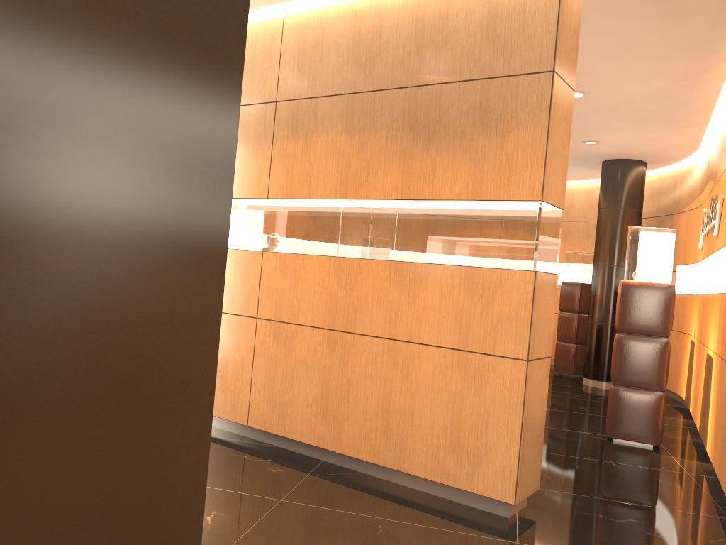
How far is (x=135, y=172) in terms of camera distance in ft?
2.25

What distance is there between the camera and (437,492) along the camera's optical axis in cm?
394

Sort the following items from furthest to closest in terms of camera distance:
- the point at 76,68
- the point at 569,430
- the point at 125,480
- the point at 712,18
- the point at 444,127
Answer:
1. the point at 569,430
2. the point at 712,18
3. the point at 444,127
4. the point at 125,480
5. the point at 76,68

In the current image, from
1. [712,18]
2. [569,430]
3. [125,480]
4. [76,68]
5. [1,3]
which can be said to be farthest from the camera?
[569,430]

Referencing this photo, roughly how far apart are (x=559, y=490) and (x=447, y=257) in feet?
5.91

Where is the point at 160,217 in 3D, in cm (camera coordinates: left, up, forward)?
(23, 6, 72)

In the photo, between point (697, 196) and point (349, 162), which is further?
point (697, 196)

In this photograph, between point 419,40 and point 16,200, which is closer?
point 16,200

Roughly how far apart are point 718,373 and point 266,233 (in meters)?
3.75

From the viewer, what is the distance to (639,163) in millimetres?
9011

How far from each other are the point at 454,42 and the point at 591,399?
5628 mm

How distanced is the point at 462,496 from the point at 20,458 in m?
3.57

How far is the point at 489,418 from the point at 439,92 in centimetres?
205

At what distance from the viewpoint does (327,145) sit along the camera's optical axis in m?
4.51

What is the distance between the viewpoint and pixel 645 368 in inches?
225

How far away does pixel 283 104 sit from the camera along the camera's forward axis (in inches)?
188

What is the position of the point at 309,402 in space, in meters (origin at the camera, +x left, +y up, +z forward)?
(0.38, -0.92, 4.49)

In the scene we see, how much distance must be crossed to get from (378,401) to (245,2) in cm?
357

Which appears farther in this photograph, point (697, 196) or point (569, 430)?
point (697, 196)

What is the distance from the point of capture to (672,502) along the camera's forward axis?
4234 millimetres

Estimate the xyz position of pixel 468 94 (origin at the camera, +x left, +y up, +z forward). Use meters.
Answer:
(-0.66, 1.11, 3.90)

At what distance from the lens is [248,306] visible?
4878 mm

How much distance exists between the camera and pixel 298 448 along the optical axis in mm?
4594
